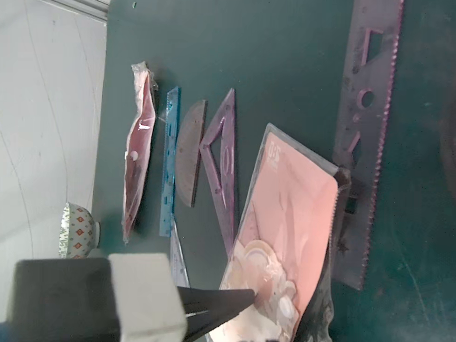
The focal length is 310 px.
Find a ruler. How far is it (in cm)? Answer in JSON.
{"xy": [368, 78], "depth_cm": 16.6}
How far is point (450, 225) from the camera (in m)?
0.128
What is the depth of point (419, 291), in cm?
13.5
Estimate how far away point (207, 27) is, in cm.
31.8
